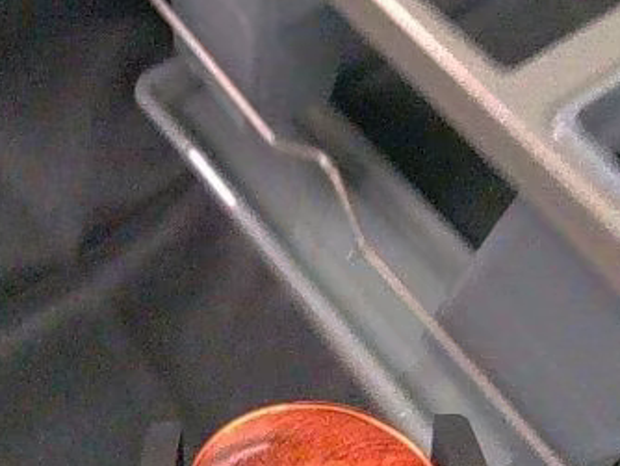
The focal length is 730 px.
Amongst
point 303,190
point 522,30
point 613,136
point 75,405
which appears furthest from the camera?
point 522,30

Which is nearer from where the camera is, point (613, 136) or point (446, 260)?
point (613, 136)

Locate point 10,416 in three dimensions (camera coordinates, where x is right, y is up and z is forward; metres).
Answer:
(-0.106, -0.065, 0.257)

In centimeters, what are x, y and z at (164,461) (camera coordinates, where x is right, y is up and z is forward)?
(-2.9, -4.5, 14.7)

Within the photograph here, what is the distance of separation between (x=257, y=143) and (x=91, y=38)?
0.338 feet

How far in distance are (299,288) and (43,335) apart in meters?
0.098

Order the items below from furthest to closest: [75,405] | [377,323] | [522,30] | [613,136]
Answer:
1. [522,30]
2. [377,323]
3. [75,405]
4. [613,136]

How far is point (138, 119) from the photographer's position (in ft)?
1.058

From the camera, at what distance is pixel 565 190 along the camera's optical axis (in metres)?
0.139

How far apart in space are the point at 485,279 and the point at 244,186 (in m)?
0.132

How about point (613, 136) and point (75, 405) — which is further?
point (75, 405)

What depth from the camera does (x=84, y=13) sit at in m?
0.346

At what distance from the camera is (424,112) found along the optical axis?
34.2 centimetres

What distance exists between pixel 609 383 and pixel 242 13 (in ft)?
0.483

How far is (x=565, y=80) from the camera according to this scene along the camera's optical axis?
0.474 ft

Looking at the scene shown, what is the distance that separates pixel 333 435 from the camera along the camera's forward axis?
15.6 centimetres

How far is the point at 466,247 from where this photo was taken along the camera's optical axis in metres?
0.302

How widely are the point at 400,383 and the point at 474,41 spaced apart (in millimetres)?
190

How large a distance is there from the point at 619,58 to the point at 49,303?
217 mm

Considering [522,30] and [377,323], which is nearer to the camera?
[377,323]

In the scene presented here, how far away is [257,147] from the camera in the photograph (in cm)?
31.1

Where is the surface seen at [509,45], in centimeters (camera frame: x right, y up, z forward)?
(10.1, 9.6, 37.4)

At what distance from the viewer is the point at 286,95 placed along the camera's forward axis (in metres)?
0.267
